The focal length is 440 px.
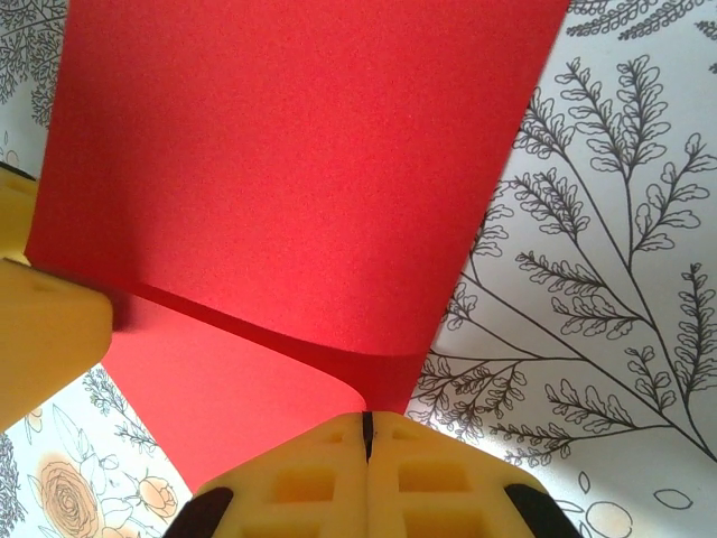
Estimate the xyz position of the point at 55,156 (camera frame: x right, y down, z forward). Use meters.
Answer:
(-0.079, -0.029, 0.111)

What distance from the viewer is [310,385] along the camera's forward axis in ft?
0.370

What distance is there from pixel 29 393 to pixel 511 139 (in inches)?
4.22

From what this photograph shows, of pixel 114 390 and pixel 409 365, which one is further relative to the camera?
pixel 114 390

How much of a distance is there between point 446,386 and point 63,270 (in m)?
0.107

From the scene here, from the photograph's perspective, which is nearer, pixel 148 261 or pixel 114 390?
pixel 148 261

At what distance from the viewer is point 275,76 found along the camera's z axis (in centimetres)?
10.2

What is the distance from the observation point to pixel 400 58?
3.69 inches

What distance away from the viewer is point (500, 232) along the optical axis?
0.096m

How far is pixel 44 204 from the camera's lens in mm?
115

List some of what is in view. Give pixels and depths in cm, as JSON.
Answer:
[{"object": "sheet", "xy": [303, 168], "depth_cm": 10.4}]

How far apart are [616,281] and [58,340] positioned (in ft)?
0.366

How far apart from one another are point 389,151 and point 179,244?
0.058 meters

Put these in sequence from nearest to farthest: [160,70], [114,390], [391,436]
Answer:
[391,436] → [160,70] → [114,390]

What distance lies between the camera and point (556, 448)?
98mm

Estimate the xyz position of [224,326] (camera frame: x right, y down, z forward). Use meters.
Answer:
(-0.036, 0.015, 0.114)

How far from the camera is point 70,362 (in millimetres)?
88

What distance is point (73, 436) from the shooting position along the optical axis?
174 mm
